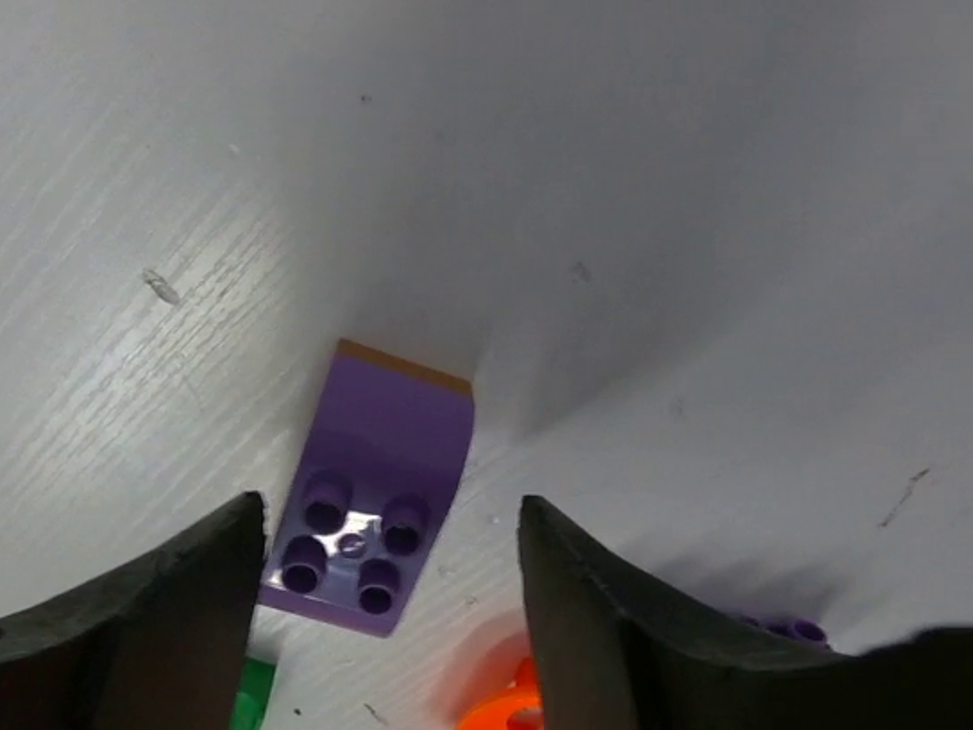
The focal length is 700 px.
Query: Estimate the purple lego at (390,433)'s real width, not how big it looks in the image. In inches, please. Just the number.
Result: 1.2
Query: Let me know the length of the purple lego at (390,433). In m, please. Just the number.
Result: 0.059
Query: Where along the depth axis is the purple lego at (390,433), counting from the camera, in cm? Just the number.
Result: 13.9
